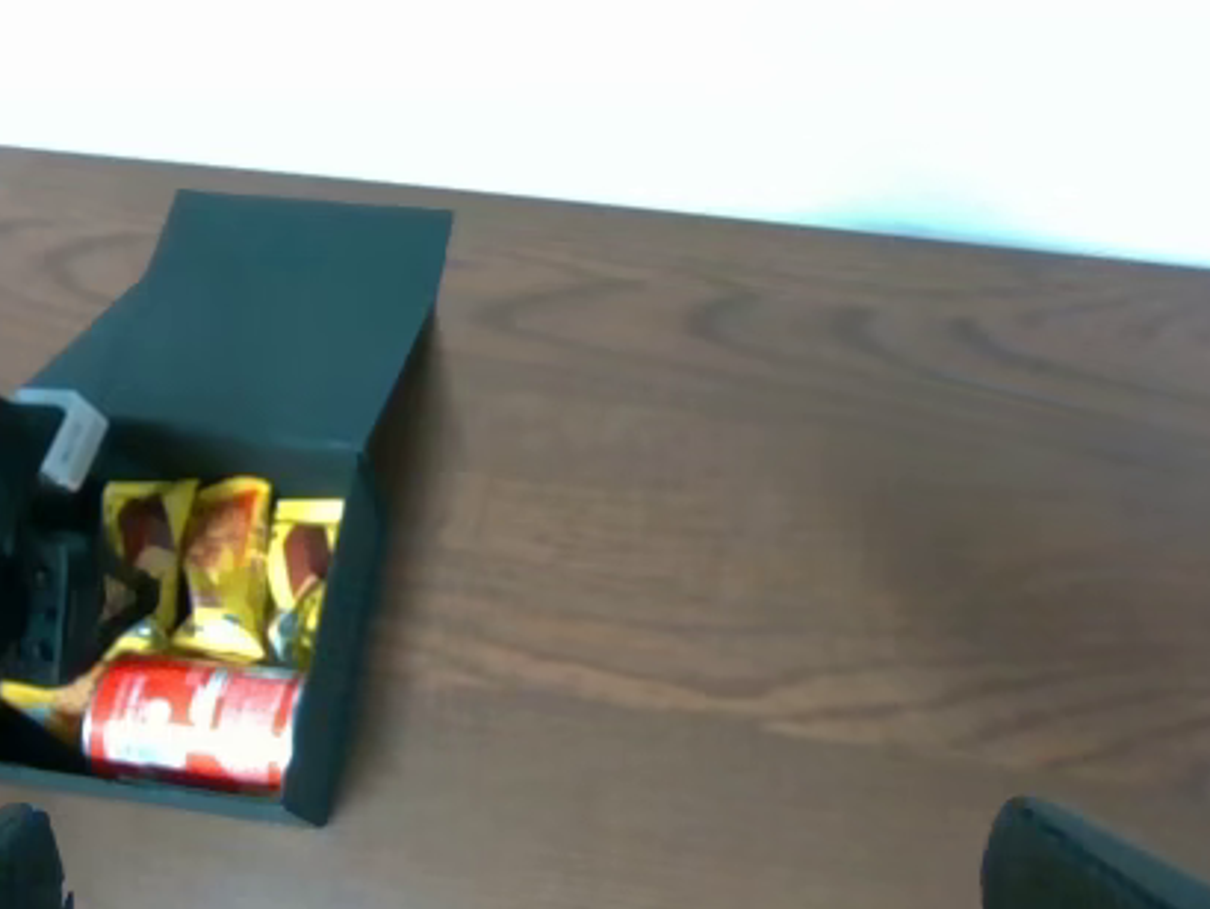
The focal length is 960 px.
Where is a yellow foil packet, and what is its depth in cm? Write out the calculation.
Location: (225, 535)
Edge pixels: (184, 565), (264, 569)
Apparent span = √((264 - 184)² + (569 - 565)²) = 80 px
Physical span ≈ 4.3 cm
Depth = focal length · physical span / apparent span = 960 · 4.3 / 80 = 51.6 cm
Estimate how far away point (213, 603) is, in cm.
50.6
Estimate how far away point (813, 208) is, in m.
0.643
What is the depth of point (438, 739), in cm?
51.0
